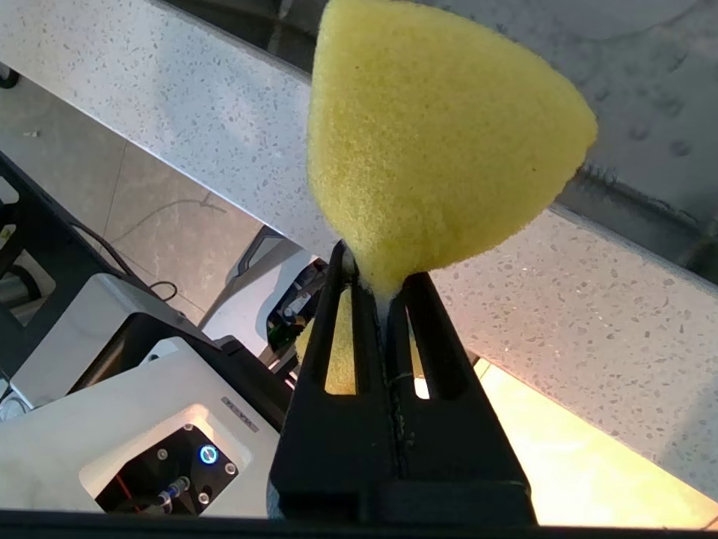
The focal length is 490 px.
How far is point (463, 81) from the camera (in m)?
0.087
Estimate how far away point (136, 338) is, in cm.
43.5
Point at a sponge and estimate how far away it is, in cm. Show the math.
Position in the image: (439, 142)
Edges: (314, 198), (519, 45)
Size in pixels = sqrt((519 - 314)^2 + (198 - 45)^2) = 256 px
Physical size ≈ 4.9 cm
Depth = focal length * physical size / size in pixels = 490 * 4.9 / 256 = 9.4 cm
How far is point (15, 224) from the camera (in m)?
0.468
